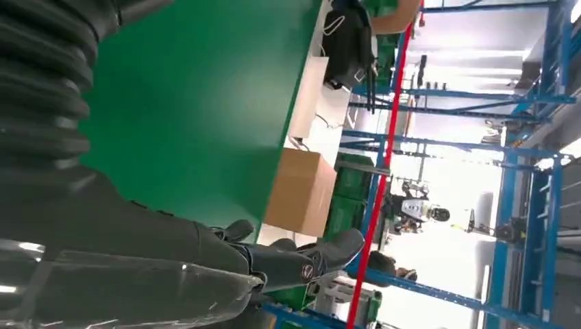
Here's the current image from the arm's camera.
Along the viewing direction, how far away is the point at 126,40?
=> About 38.2 cm.
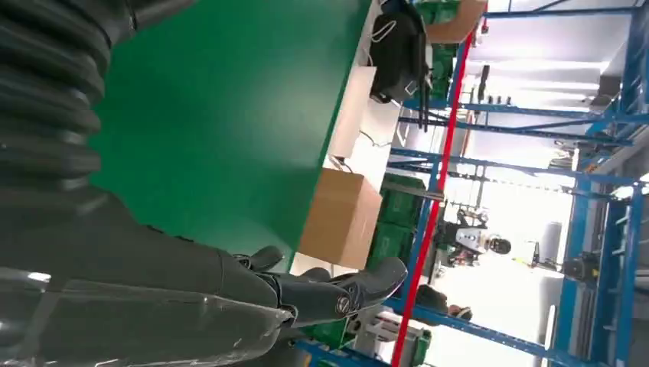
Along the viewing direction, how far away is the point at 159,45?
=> About 39.4 cm.
